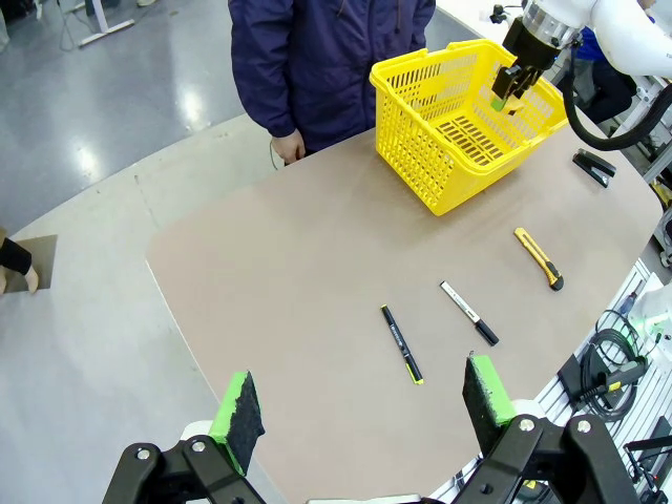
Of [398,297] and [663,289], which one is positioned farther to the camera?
[663,289]

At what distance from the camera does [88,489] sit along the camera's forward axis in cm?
105.0

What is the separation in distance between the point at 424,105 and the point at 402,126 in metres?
0.185

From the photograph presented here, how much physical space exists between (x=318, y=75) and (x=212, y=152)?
1209mm

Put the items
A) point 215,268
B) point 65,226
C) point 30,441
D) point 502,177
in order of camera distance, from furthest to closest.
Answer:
point 65,226 → point 30,441 → point 502,177 → point 215,268

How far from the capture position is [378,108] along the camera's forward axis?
60.7 cm

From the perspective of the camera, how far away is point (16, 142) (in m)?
1.735

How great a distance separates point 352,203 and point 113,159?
1658mm

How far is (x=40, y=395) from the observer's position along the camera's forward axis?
1.175 metres

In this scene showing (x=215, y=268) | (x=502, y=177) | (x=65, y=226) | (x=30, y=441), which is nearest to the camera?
(x=215, y=268)

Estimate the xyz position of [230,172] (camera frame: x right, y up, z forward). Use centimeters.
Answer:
(-50.3, 40.0, 176.1)

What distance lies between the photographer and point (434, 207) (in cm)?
64.5

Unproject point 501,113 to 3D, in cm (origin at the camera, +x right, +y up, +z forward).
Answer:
(36.3, 30.9, 73.6)

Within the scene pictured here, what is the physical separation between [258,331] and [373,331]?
0.174 metres

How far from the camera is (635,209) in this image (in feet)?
2.547

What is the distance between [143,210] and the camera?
1616 mm

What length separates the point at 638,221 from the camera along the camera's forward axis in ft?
2.494

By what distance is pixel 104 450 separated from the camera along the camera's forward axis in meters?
1.138

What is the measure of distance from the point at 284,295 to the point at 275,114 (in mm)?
456

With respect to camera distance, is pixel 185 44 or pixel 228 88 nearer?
pixel 228 88

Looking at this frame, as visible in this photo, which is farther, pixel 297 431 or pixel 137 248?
pixel 137 248

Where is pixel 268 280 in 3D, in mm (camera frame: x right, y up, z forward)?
(-105, -40, 592)

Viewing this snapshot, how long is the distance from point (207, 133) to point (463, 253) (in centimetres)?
163.9
